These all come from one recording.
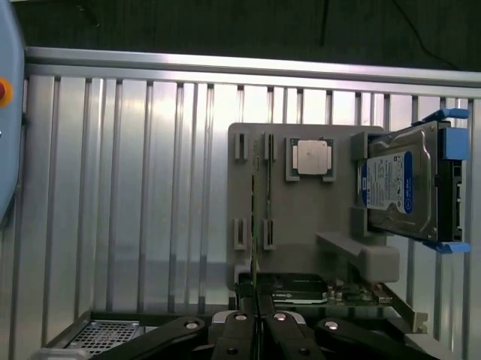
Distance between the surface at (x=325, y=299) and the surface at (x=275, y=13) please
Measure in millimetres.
1284

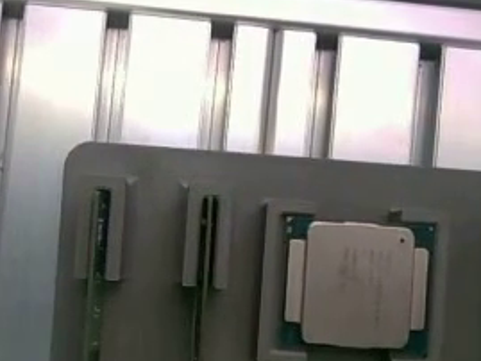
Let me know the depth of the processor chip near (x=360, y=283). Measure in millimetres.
248

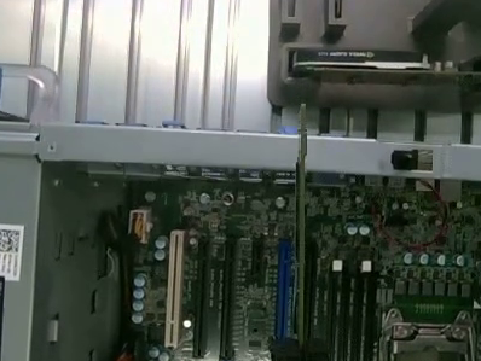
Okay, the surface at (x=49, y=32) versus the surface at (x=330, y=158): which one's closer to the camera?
surface at (x=330, y=158)

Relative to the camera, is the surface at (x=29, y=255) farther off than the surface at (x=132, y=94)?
Nope.

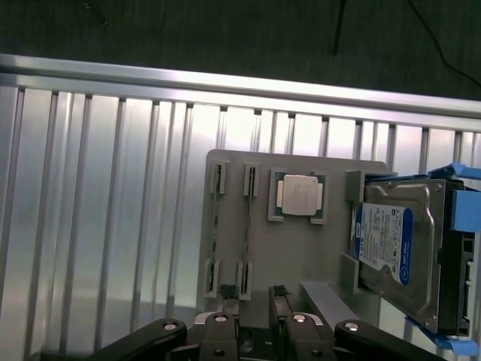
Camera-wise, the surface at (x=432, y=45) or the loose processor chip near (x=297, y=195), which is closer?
loose processor chip near (x=297, y=195)

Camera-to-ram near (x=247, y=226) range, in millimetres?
332

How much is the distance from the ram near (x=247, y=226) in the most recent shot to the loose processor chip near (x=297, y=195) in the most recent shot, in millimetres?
65

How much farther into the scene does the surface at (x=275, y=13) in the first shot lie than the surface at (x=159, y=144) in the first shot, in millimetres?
880

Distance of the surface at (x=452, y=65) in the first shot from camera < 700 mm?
Nope.

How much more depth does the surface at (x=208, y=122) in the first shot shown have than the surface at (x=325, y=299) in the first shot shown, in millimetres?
80

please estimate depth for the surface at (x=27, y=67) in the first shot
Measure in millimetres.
379

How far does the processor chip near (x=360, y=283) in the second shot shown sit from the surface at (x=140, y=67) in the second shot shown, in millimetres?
114

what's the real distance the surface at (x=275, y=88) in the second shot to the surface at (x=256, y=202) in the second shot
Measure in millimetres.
46

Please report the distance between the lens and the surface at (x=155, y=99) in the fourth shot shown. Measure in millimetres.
346

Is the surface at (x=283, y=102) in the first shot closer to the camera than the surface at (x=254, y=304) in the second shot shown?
Nope.

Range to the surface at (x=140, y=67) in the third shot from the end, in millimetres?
269

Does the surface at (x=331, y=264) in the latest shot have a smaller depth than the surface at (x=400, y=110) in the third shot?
Yep.

